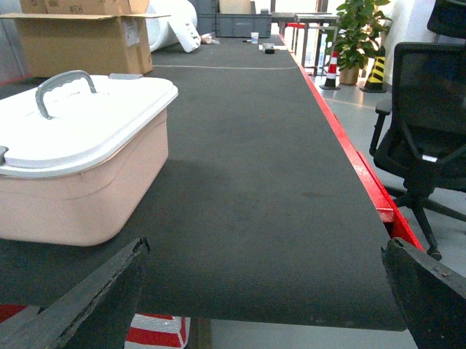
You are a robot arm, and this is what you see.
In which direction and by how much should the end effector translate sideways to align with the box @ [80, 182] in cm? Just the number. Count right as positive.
-19
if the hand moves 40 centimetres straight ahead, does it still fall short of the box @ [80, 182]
Nope
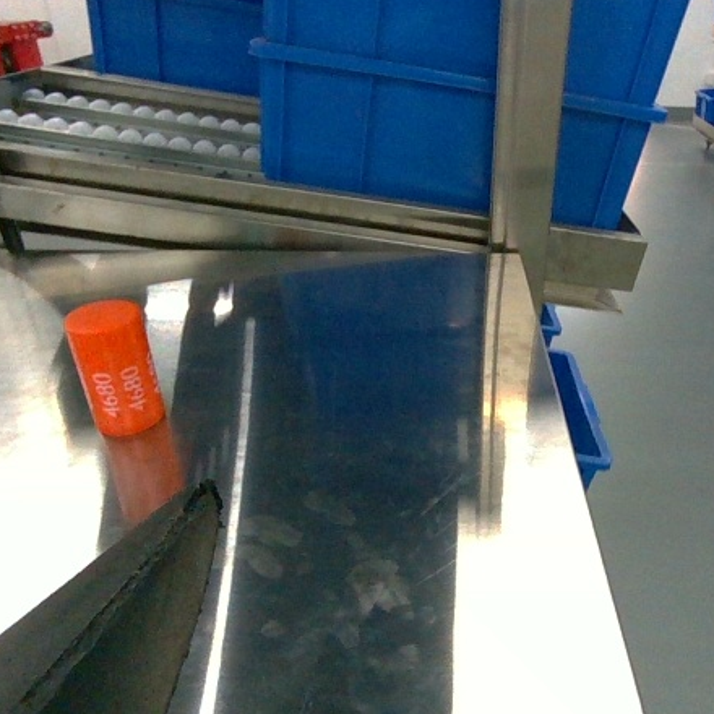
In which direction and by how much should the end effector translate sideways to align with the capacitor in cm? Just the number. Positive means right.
-21
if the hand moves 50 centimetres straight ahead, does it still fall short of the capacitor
Nope
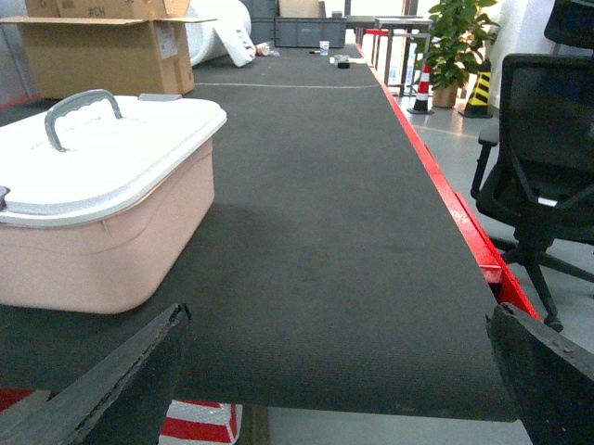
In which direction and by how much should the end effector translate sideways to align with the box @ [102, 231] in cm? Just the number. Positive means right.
-19
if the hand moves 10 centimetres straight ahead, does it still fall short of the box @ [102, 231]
Yep
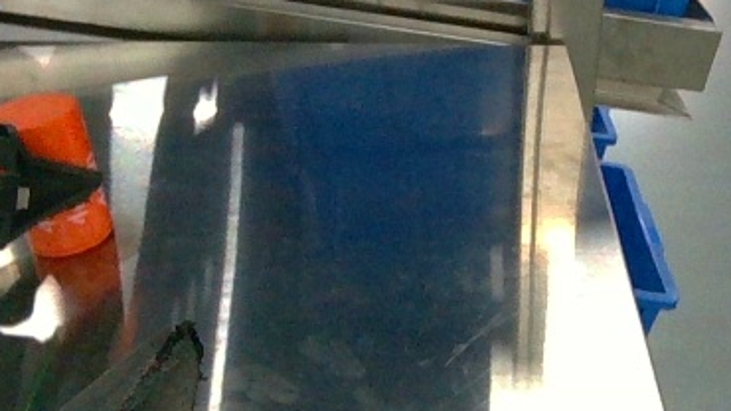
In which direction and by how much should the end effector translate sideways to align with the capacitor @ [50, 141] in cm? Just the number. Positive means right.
-22
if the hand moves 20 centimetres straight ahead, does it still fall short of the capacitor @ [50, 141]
Yep
